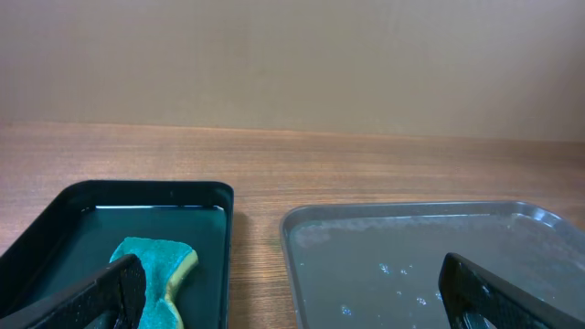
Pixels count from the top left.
Q1. Forward distance along the tool axis, fingertips to the green sponge located at [167, 257]? Reply in plain English.
A1. The remaining forward travel before the fingers are even with the green sponge located at [167, 257] is 134 millimetres.

Q2. Is the green sponge located at [167, 257] on the left or right of the gripper as seen in the photo? Reply in plain English.
A2. The green sponge located at [167, 257] is positioned to the gripper's left.

